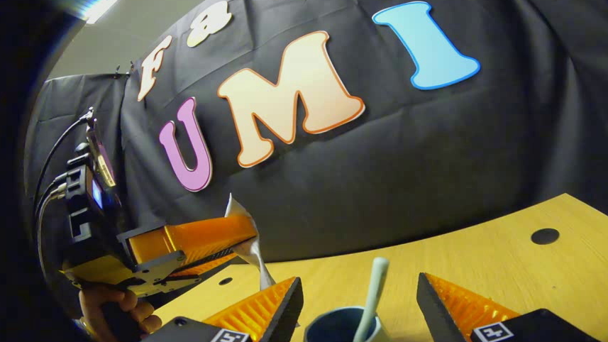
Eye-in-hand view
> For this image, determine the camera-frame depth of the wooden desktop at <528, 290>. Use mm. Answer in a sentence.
The depth of the wooden desktop at <528, 290> is 123 millimetres.
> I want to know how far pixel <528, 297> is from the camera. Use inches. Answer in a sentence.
Along the camera's viewing axis, pixel <528, 297> is 4.5 inches out.
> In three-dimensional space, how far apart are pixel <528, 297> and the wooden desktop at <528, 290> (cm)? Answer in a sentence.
The direct distance between pixel <528, 297> and the wooden desktop at <528, 290> works out to 1.4 centimetres.
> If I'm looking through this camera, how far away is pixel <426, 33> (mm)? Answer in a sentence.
Measured from the camera, pixel <426, 33> is 399 millimetres away.
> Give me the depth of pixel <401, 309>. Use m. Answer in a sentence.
The distance from the camera to pixel <401, 309> is 0.234 metres.
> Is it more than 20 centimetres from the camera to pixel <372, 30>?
Yes
